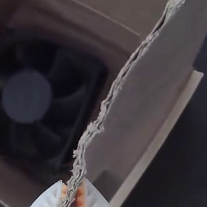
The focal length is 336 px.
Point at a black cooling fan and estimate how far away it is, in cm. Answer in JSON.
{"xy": [32, 108], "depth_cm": 25.5}
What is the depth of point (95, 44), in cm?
27.0
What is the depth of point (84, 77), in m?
0.251
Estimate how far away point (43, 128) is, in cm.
25.7
